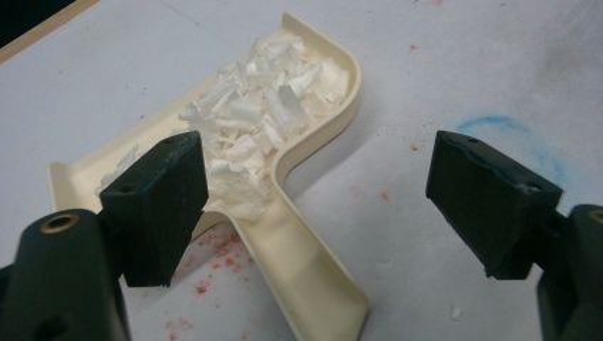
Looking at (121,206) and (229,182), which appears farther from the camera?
(229,182)

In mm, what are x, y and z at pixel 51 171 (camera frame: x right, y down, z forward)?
(-151, 0, 184)

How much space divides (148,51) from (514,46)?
257 millimetres

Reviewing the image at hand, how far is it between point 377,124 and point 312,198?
0.173ft

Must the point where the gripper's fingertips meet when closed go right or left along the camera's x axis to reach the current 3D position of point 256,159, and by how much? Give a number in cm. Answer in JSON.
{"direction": "left", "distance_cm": 2.7}

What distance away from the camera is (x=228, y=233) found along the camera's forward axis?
0.15 m

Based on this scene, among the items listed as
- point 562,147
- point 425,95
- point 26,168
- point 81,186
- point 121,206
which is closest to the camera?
point 121,206

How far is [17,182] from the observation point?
20.8 centimetres

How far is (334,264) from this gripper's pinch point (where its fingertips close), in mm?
51

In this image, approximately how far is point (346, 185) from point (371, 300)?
5.2 centimetres

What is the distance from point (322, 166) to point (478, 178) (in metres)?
0.08

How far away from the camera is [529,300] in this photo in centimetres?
10.9

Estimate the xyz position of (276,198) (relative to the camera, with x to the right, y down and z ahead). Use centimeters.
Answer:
(-1.2, 1.3, 15.2)

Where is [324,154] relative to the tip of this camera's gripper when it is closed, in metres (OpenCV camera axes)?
(0.007, -0.004, 0.053)

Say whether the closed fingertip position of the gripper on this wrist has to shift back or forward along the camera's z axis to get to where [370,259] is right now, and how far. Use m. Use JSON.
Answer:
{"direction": "forward", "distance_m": 0.021}

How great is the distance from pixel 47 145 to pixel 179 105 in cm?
10.5

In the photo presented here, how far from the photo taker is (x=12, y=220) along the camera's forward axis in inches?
7.50

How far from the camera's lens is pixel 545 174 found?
0.425 ft

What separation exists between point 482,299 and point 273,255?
8.4 centimetres

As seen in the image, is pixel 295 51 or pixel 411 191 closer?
pixel 411 191

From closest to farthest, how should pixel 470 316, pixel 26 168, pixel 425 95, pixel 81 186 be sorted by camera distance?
pixel 470 316, pixel 425 95, pixel 81 186, pixel 26 168

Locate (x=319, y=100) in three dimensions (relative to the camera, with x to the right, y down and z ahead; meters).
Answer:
(0.009, -0.037, 0.162)

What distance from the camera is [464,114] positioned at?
0.15 metres

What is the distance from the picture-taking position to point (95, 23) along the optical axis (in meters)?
0.30

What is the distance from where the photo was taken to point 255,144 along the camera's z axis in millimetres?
153

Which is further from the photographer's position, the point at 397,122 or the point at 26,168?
the point at 26,168

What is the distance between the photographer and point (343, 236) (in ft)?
0.45
